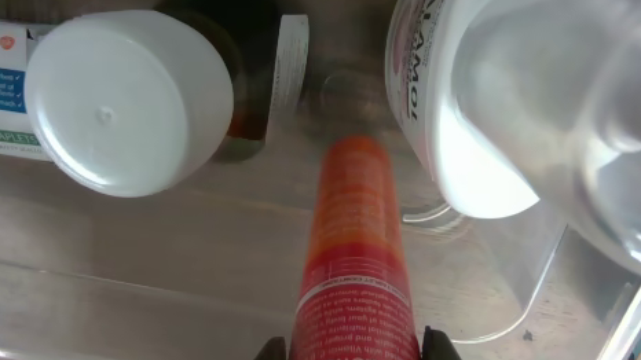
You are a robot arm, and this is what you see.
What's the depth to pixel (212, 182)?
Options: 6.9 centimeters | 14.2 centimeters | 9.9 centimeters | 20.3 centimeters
20.3 centimeters

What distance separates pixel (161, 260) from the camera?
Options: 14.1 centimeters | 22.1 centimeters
22.1 centimeters

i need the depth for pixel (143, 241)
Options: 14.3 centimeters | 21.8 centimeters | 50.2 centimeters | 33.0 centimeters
21.8 centimeters

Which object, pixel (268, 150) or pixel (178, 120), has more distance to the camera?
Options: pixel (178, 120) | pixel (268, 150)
pixel (268, 150)

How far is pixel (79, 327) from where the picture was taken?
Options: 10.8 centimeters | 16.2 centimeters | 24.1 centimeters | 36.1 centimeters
24.1 centimeters

